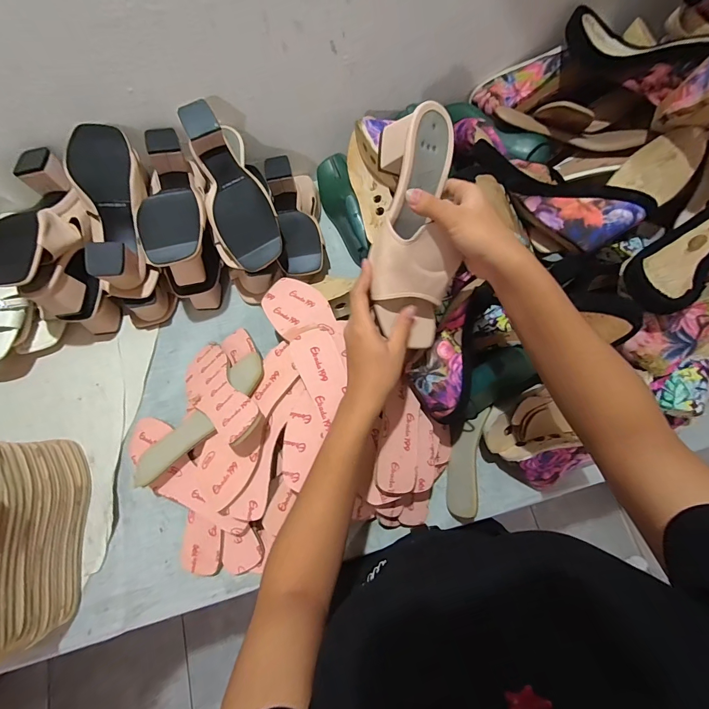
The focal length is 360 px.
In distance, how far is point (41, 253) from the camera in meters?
0.468

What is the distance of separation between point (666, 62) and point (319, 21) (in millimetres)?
466

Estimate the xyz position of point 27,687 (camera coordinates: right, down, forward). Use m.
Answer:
(-0.969, 0.987, 1.056)

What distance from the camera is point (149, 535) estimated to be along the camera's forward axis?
1.740 ft

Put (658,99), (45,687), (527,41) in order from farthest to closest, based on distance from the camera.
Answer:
(45,687) → (527,41) → (658,99)

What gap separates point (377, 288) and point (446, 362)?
150mm

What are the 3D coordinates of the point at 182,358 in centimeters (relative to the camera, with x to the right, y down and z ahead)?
(-29.6, 0.8, 61.5)

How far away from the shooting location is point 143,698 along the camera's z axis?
107.1cm

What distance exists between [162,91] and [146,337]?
375 millimetres

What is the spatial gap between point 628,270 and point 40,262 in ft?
2.543

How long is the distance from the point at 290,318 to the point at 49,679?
1.441 meters

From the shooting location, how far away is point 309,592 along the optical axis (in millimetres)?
316

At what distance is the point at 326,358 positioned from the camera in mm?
473

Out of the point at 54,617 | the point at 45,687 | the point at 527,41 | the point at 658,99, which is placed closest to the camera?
the point at 54,617

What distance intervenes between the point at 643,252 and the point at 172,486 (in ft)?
2.381

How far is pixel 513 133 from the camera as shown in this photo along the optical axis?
592mm

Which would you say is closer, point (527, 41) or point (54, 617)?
point (54, 617)

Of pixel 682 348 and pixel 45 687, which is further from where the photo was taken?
pixel 45 687

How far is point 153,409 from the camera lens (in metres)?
0.578

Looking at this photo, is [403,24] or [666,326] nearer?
[666,326]

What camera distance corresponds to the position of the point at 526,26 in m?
0.568

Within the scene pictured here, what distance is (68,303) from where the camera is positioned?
1.692 feet

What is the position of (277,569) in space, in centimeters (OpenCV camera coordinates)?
(-7.1, 19.8, 32.9)
